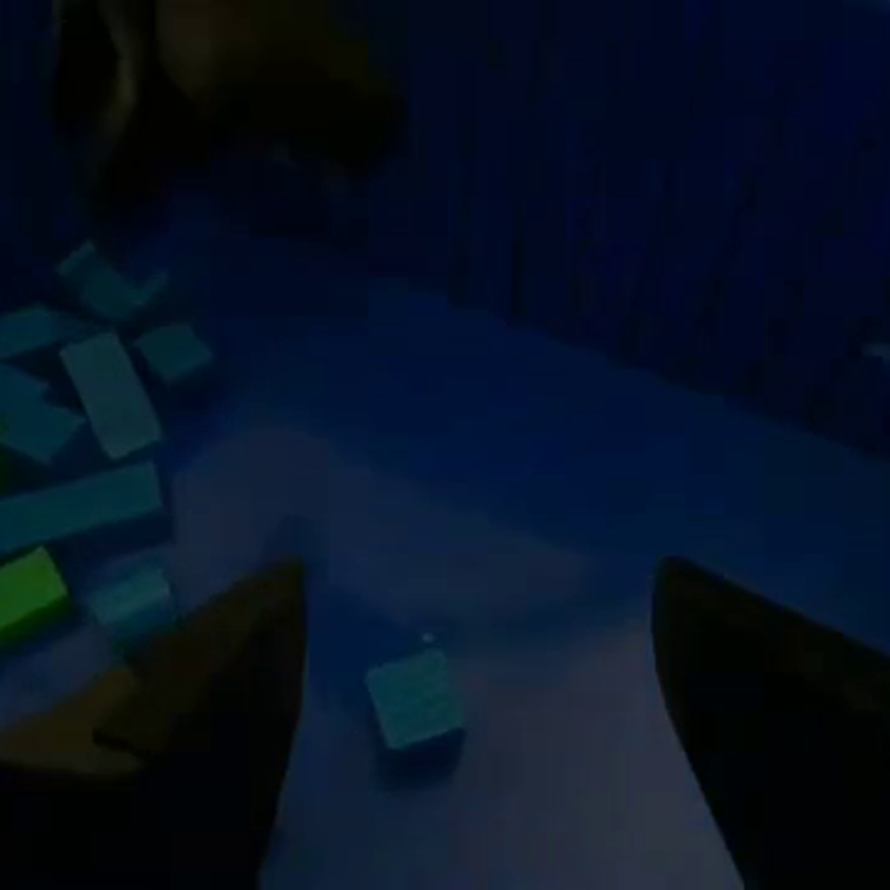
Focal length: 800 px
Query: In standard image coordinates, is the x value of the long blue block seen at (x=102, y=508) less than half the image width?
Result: Yes.
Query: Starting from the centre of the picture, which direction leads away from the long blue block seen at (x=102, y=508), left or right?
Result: Right.
